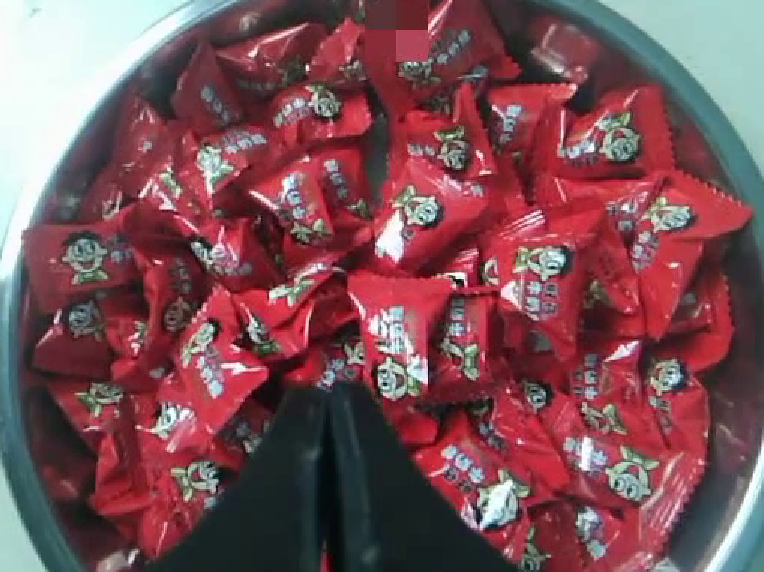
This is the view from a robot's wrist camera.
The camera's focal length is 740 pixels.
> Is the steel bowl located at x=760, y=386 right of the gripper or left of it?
I'm going with right.
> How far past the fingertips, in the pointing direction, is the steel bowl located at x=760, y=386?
It's 7.6 cm.
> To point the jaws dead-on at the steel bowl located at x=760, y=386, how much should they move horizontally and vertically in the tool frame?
Move 12.0 cm to the right and 3.9 cm down.
